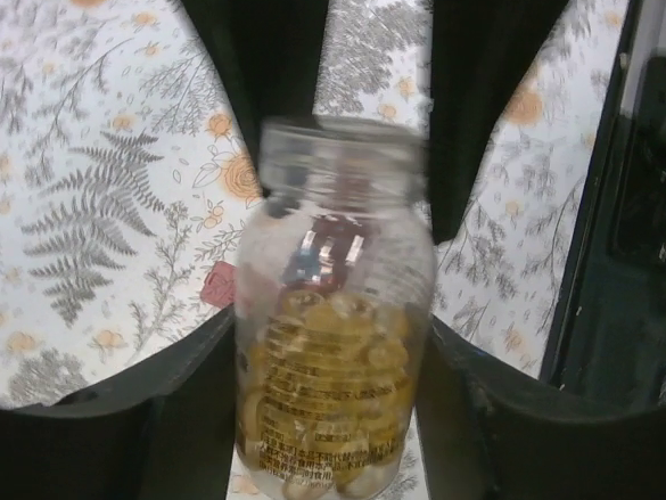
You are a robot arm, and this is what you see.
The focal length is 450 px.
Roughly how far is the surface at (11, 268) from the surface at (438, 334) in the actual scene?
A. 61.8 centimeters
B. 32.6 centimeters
B
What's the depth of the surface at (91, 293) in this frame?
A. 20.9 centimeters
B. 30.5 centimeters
B
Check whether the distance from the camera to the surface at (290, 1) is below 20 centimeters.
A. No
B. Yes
B
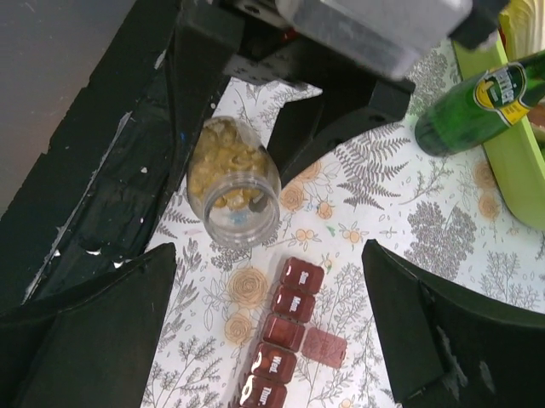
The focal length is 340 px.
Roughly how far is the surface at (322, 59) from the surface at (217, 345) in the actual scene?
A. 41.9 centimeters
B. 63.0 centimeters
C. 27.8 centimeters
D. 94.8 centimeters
C
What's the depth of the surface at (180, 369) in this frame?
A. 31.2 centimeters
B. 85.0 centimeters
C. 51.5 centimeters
A
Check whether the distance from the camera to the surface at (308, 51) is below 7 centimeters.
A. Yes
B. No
B
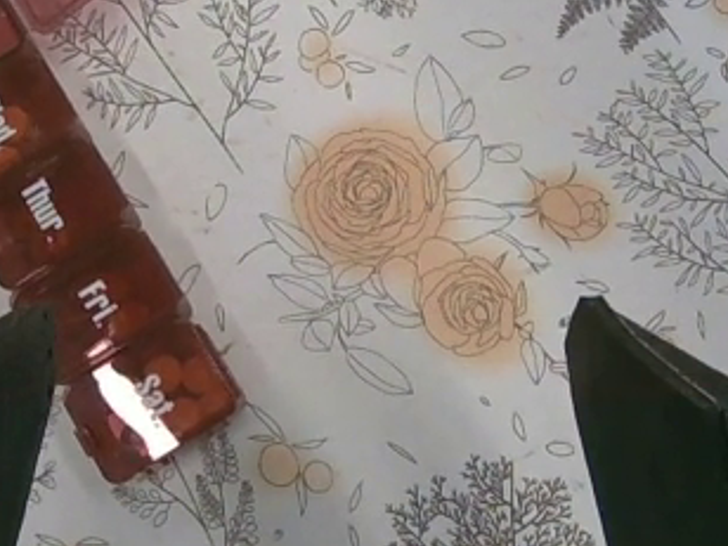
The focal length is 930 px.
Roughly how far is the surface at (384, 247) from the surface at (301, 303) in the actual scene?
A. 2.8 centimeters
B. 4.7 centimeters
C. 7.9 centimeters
A
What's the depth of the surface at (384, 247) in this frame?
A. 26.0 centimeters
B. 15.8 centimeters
A
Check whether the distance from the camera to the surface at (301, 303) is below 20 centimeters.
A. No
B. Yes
A
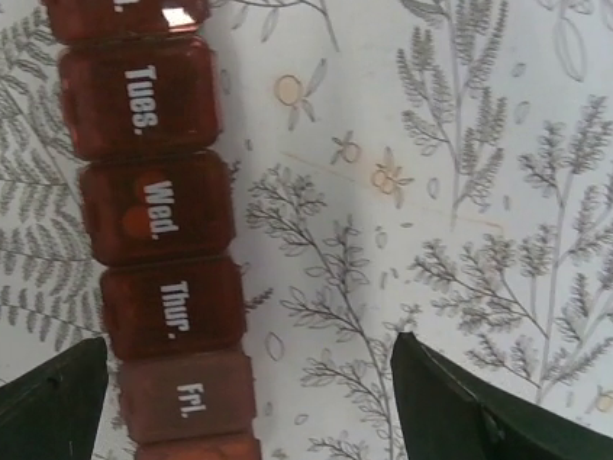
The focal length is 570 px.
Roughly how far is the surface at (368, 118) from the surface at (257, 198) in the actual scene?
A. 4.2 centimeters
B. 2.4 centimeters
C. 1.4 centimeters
A
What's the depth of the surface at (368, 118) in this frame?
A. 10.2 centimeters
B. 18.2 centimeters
B
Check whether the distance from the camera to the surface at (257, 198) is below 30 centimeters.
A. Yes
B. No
A
